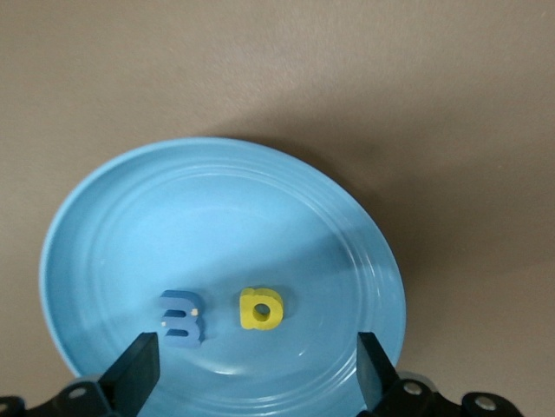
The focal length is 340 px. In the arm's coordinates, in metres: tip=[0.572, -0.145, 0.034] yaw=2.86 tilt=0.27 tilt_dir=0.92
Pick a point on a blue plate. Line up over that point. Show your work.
Blue plate: at (104, 225)
Going straight down, the gripper lands at: (266, 306)
Gap right in the image ≈ -0.088 m
Gap up in the image ≈ 0.046 m
Image right, in the arm's axes = (cos(yaw), sin(yaw)) = (cos(2.86), sin(2.86)) = (-0.961, 0.278)
Image up, in the arm's axes = (-sin(yaw), cos(yaw)) = (-0.278, -0.961)
Move = gap right * image right + gap up * image up = -0.088 * (-0.961, 0.278) + 0.046 * (-0.278, -0.961) = (0.072, -0.069) m
New position = tip + move = (0.572, -0.145) + (0.072, -0.069) = (0.644, -0.214) m
Distance to move = sqrt(0.072^2 + (-0.069)^2) = 0.100 m
Lined up before moving (within 0.02 m)? 0.100 >= 0.02, so no
